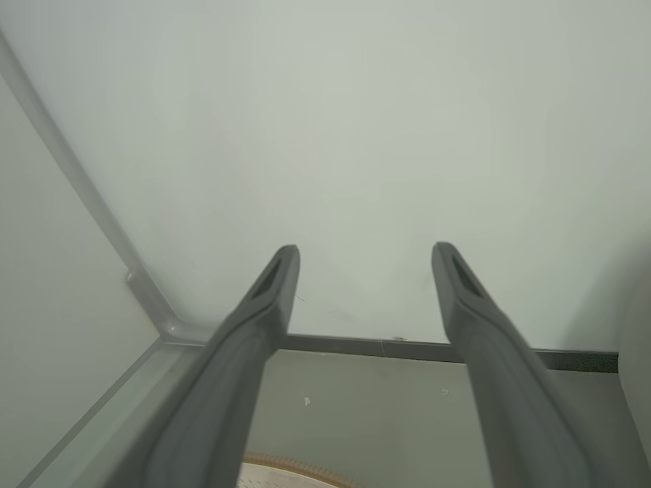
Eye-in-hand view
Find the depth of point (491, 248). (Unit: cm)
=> Its depth is about 45.4 cm.
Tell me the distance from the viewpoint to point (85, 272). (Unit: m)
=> Point (85, 272) sits about 0.657 m away.
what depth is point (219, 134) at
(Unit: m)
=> About 0.507 m.
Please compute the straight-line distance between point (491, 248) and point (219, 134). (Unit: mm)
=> Estimated: 427 mm.
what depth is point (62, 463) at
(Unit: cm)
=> Maybe 59.9 cm.
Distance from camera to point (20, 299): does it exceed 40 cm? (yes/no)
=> yes
